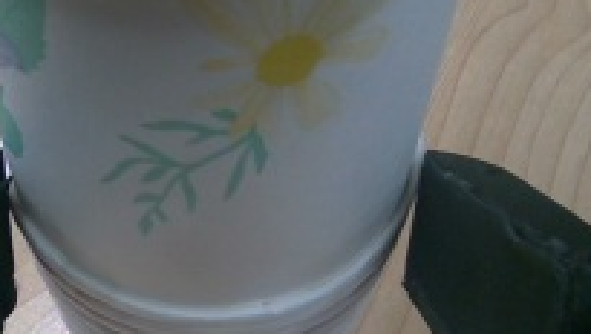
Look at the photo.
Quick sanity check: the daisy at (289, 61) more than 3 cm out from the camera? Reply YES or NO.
YES.
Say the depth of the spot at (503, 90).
Estimated at 25.5 cm.
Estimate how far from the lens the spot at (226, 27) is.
Looks like 4.9 cm.
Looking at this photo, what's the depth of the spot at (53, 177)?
6.7 cm.
